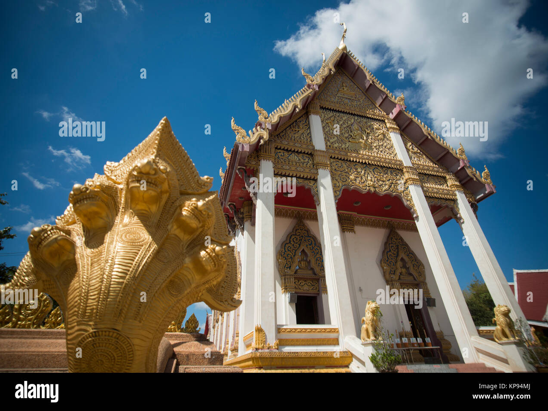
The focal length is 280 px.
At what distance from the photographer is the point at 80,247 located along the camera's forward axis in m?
1.23

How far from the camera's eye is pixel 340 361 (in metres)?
4.30

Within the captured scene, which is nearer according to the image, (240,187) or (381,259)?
(240,187)

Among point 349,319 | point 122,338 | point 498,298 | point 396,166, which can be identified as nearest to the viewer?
point 122,338

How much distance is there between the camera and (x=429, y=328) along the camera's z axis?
732 centimetres

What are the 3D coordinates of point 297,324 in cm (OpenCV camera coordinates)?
(38, 193, 454)

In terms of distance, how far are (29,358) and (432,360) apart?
794 cm

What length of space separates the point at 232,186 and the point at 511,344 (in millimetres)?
5722

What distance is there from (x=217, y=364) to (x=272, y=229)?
2498 mm

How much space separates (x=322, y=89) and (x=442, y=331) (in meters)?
7.30

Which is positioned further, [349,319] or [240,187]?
[240,187]

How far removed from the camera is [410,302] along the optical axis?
780 cm

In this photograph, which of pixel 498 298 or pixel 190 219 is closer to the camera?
pixel 190 219

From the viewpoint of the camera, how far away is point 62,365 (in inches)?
61.5

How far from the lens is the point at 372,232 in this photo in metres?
8.47

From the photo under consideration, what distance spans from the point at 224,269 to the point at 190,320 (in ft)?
15.5

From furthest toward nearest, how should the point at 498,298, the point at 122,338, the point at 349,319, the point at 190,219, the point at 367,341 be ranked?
the point at 498,298 → the point at 349,319 → the point at 367,341 → the point at 190,219 → the point at 122,338

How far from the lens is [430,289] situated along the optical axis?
7.97 m

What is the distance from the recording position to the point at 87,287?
1065mm

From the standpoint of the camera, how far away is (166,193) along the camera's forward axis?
130 cm

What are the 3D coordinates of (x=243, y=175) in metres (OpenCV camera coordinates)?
(-0.64, -0.64, 5.89)

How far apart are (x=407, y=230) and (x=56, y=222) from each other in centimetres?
910

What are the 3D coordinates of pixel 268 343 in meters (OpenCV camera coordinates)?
(-0.08, 2.01, 4.09)
